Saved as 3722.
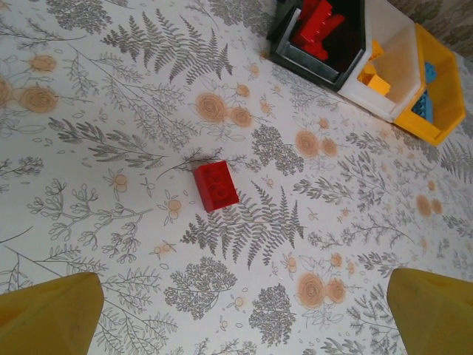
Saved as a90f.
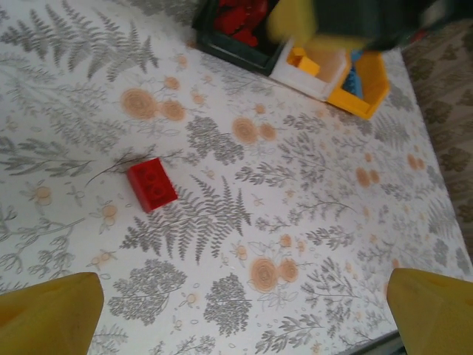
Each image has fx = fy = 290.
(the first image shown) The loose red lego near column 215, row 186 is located 21.0 cm from the end effector's fingertips.
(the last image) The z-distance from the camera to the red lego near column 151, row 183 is 28.9 cm.
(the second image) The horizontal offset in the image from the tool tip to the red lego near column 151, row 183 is 9.0 cm to the left.
